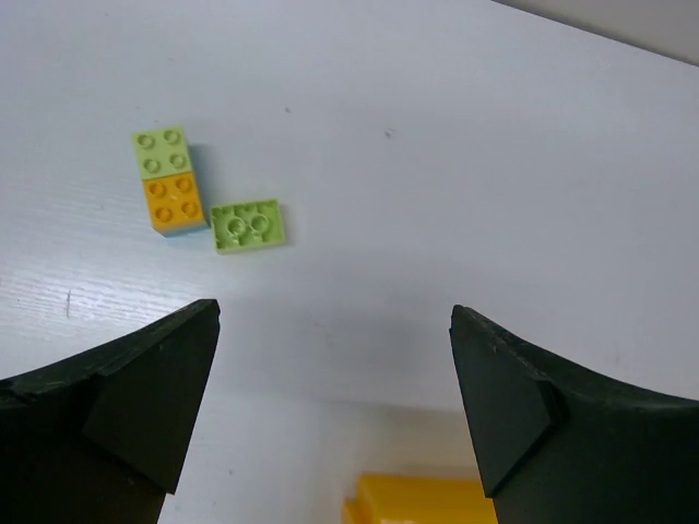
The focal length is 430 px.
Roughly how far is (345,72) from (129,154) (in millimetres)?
177

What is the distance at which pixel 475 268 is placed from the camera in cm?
35.2

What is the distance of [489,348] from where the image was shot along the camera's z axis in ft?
0.352

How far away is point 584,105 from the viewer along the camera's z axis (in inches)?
15.31

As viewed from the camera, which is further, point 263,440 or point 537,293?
point 537,293

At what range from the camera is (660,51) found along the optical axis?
1.338ft

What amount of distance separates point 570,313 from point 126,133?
382mm

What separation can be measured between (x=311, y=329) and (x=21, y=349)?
19.4 cm

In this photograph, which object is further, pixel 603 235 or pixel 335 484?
pixel 603 235

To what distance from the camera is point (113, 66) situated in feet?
1.019

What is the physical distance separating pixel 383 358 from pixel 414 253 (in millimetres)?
86

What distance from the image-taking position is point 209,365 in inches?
5.70

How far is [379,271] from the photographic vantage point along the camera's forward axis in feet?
1.102

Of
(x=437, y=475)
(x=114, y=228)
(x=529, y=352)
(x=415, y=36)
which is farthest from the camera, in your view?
(x=415, y=36)

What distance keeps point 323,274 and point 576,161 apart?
0.250 metres

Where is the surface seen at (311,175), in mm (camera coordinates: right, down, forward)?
(-29, -70, 332)

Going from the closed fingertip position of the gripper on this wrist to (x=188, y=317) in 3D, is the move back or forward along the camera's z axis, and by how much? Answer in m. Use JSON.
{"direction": "back", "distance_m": 0.023}

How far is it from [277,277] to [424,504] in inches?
7.06

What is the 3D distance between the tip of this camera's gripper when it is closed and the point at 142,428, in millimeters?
69

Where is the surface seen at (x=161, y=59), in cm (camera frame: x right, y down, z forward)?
(-14.1, -15.4, 31.8)

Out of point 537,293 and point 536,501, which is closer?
point 536,501

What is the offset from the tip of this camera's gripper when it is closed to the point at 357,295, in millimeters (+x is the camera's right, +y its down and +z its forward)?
(12, 6, 181)

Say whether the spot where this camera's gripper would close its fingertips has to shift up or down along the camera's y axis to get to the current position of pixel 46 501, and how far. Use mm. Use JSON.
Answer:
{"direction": "down", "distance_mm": 22}

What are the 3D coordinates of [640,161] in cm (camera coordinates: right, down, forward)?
(27.1, -9.8, 39.6)

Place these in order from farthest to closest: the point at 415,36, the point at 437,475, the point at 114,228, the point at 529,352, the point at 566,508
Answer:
1. the point at 415,36
2. the point at 437,475
3. the point at 114,228
4. the point at 529,352
5. the point at 566,508

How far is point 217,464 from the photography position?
299 mm

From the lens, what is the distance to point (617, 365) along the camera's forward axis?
37.0 cm
